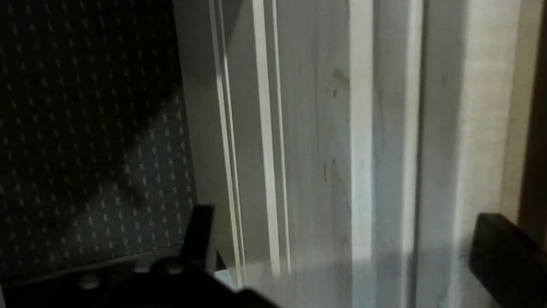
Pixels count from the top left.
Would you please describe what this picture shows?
A close view of a pale, grooved surface with light vertical ridges, next to a dark surface covered in small light flecks, with dark gripper parts along the lower edge.
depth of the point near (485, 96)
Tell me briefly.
The depth is 0.152 m.
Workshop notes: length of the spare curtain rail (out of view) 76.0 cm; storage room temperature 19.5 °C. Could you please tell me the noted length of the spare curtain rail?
76.0 cm
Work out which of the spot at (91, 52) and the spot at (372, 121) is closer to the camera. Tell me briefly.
The spot at (372, 121).
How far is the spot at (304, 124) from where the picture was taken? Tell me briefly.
Its depth is about 0.287 m.
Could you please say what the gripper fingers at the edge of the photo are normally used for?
Grasping and holding objects.
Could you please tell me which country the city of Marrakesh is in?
Marrakesh is in Morocco.
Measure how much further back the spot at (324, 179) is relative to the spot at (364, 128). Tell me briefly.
Estimated 0.053 m.
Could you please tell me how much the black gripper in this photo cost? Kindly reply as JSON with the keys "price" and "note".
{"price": null, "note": "The price can't be told from the photo."}
